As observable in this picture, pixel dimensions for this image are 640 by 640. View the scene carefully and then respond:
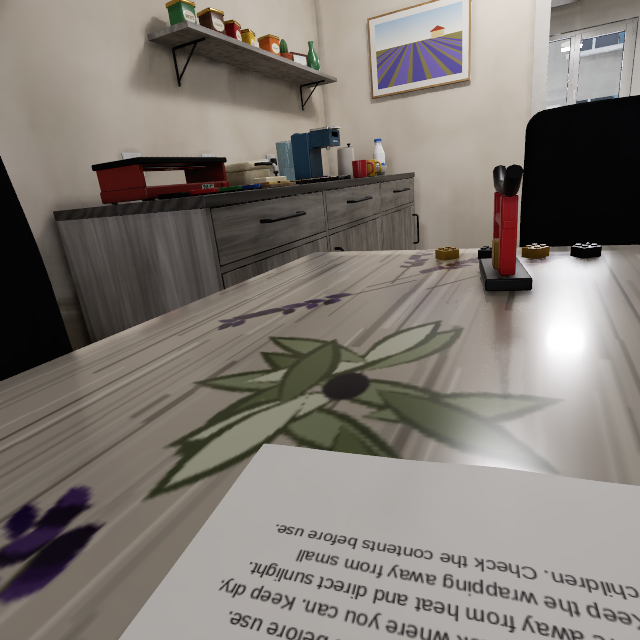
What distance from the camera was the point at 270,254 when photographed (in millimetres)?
1316

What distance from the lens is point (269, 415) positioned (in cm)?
22.3

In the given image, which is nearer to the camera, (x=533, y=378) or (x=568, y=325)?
(x=533, y=378)

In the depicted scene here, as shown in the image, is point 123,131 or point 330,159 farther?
point 330,159

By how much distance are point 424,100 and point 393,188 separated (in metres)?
0.693

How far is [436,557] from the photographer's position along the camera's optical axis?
0.428 feet

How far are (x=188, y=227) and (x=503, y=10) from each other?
2291mm

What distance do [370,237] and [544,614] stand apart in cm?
204.2

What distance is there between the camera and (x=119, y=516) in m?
0.162

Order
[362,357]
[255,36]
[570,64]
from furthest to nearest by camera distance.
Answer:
[570,64], [255,36], [362,357]

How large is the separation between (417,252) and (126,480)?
1.725ft

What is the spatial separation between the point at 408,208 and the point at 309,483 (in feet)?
8.724

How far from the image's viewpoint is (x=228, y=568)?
0.442 feet

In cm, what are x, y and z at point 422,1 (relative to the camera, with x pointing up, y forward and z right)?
(182.9, 244.4, 58.9)

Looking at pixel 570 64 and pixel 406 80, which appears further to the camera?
pixel 570 64

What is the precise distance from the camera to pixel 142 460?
7.71 inches

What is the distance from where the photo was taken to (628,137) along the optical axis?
823mm

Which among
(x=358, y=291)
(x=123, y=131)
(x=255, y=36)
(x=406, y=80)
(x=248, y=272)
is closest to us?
(x=358, y=291)

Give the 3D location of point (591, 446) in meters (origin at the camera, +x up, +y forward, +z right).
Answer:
(-0.052, 0.173, 0.111)

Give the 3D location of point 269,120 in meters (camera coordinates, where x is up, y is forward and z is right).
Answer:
(1.092, 2.330, -0.276)

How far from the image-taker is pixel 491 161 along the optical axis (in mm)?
2548

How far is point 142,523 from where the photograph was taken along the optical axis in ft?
0.517

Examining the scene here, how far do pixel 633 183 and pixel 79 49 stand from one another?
1606 mm
